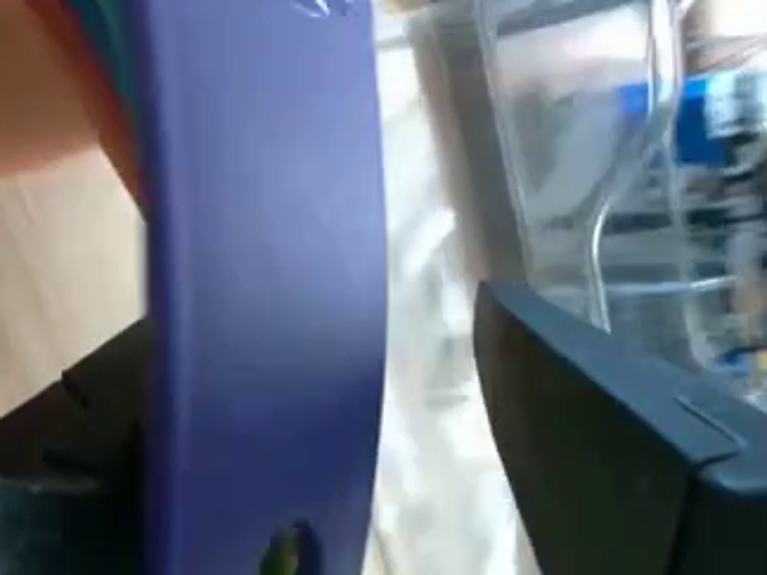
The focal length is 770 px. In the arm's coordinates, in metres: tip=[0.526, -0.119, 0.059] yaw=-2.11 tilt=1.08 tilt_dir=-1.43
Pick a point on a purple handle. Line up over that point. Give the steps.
Purple handle: pixel (249, 296)
Going straight down, the gripper lands at: (46, 322)
Gap right in the picture ≈ -0.048 m (as if seen from straight overhead; perspective puts the point's pixel right of the landing spot)
Gap up in the picture ≈ -0.002 m
Picture right, in the arm's axes = (cos(yaw), sin(yaw)) = (cos(-2.11), sin(-2.11)) = (-0.513, -0.858)
Picture up, in the arm's axes = (-sin(yaw), cos(yaw)) = (0.858, -0.513)
Move = gap right × picture right + gap up × picture up = -0.048 × (-0.513, -0.858) + (-0.002) × (0.858, -0.513) = (0.023, 0.042) m
Goal = tip + move = (0.526, -0.119) + (0.023, 0.042) = (0.549, -0.077) m
Distance to move = √(0.023² + 0.042²) = 0.048 m
Already lined up (within 0.02 m)? 0.048 ≥ 0.02, so no
